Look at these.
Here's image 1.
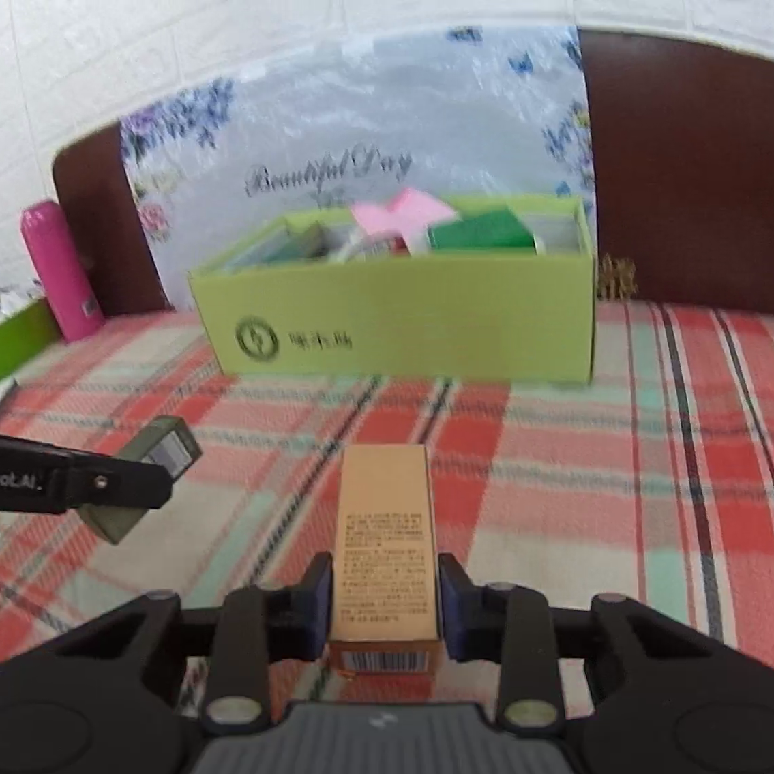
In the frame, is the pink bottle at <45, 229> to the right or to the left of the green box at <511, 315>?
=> Left
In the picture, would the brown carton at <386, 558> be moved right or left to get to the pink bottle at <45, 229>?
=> Left
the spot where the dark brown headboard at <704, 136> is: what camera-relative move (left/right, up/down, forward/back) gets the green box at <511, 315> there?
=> Right: 18.6 cm / up: 17.4 cm / forward: 0.6 cm
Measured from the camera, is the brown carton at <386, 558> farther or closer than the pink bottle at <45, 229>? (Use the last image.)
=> Closer
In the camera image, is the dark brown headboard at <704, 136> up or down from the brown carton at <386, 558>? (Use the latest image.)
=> Up
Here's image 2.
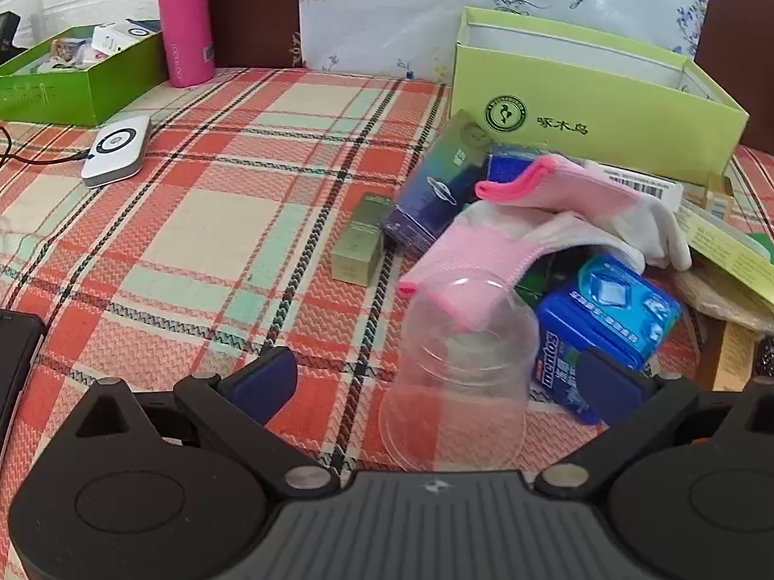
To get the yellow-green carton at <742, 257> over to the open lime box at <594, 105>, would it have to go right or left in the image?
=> Left
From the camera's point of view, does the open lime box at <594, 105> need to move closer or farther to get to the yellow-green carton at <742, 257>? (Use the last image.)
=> Closer
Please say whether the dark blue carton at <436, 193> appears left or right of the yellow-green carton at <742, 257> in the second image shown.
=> Left
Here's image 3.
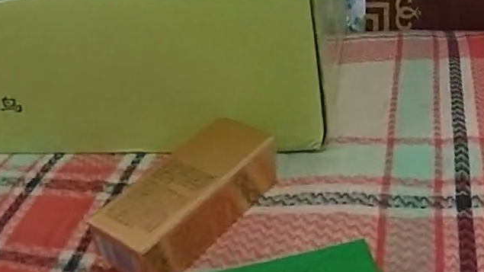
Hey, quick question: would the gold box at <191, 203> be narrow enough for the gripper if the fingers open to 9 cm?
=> Yes
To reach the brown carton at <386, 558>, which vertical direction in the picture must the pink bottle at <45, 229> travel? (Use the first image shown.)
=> Down
